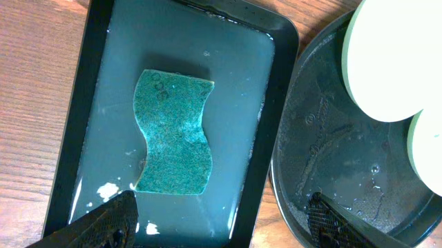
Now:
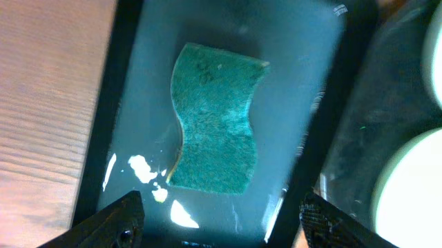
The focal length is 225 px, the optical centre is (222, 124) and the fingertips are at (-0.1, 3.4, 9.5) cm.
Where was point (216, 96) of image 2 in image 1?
[172, 111]
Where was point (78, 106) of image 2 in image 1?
[48, 127]
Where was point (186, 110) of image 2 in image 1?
[147, 124]
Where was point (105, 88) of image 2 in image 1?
[74, 109]
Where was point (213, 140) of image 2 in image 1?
[173, 148]
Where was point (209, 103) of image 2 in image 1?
[167, 117]
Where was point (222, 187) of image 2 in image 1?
[183, 189]
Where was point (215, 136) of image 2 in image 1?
[174, 144]
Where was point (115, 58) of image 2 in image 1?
[82, 83]
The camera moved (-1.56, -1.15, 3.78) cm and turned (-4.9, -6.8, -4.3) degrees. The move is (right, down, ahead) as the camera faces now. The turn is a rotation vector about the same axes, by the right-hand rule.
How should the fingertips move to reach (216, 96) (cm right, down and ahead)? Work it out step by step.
Same point in image 1: (172, 111)
Lens distortion: small
With the camera's turn undone = (172, 111) rotated by (4.9, 6.8, 4.3) degrees = (201, 89)
Disparity in x = 201 - 216 = -15 px
Pixels from centre = 201 - 222 = -21 px
Depth = (focal length * move right - pixels from centre * move ahead) / disparity = (225 * (-1.56) - (-21) * 3.78) / (-15) = (-351 - (-79.38)) / (-15) = -271.62 / (-15) = 18.1 cm
Right of the camera = (x - centre x) * depth / focal length = (216 - 222) * 18.1 / 225 = -0.5 cm
Down from the camera = (y - centre y) * depth / focal length = (96 - 124) * 18.1 / 225 = -2.3 cm
From the fingertips = (right, down, depth) - fingertips = (-0.5, -2.3, 18.1) - (-0.1, 3.4, 9.5) = (-0.4, -5.7, 8.6) cm
Would the fingertips close on that exact spot? no
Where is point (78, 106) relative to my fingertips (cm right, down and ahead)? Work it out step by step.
Same point in image 1: (48, 127)
Lens distortion: small
With the camera's turn undone = (48, 127) rotated by (4.9, 6.8, 4.3) degrees = (87, 97)
Disparity in x = 87 - 78 = 9 px, too small to triangulate
Depth by eye ≈ 18.6 cm
Right of the camera ≈ -12.1 cm
Down from the camera ≈ -1.5 cm
From the fingertips = (right, down, depth) - fingertips = (-12.1, -1.5, 18.6) - (-0.1, 3.4, 9.5) = (-12.0, -4.9, 9.1) cm
Would the fingertips close on that exact spot? no
